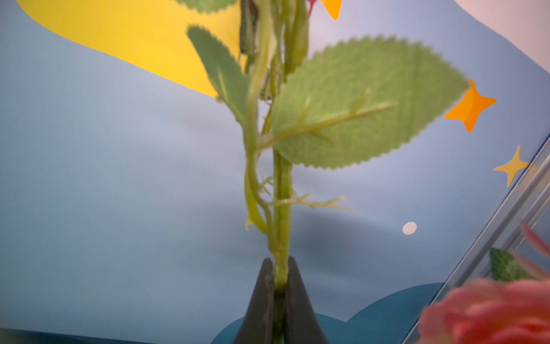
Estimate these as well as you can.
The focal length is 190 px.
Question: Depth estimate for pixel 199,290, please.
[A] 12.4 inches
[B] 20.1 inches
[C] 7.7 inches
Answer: A

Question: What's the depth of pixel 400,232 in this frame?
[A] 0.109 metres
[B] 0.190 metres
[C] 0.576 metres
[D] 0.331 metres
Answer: D

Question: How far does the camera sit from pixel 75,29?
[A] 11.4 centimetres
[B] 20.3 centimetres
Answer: B

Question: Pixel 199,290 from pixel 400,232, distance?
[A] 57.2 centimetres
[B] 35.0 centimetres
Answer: B

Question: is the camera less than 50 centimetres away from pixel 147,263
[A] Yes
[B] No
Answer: A

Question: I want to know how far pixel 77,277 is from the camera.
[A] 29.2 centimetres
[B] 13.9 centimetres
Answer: A

